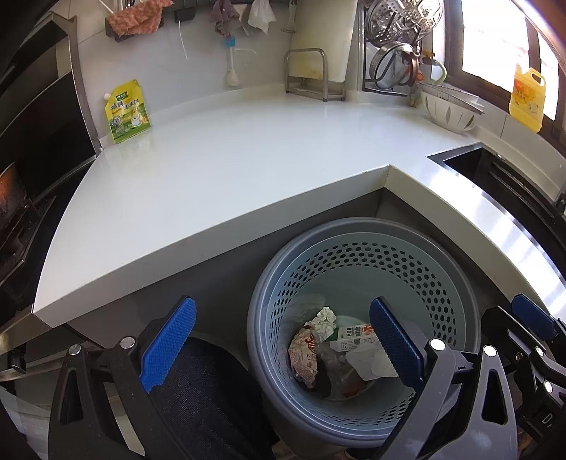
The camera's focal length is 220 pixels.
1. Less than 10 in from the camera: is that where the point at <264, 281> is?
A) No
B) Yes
B
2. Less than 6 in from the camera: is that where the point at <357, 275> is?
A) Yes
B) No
B
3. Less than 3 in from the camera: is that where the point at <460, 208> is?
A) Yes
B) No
B
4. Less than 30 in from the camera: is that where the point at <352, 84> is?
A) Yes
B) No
A
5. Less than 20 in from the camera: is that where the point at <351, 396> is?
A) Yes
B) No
A
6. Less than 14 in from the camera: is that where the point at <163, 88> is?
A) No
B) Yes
A
